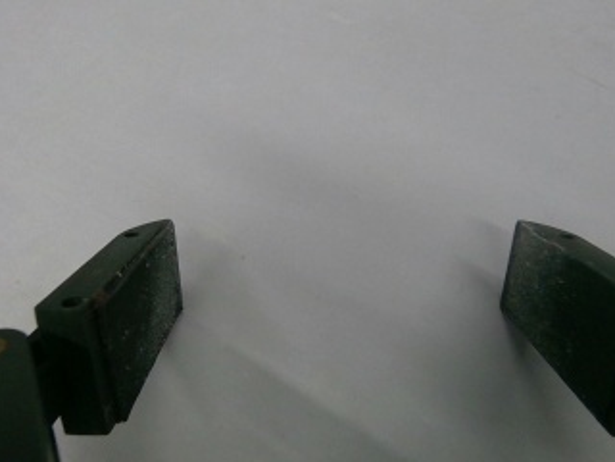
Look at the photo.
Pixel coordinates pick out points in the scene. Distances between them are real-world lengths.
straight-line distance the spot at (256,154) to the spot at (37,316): 104mm.
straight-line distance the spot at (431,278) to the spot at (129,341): 97mm.
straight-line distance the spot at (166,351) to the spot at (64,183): 75mm.
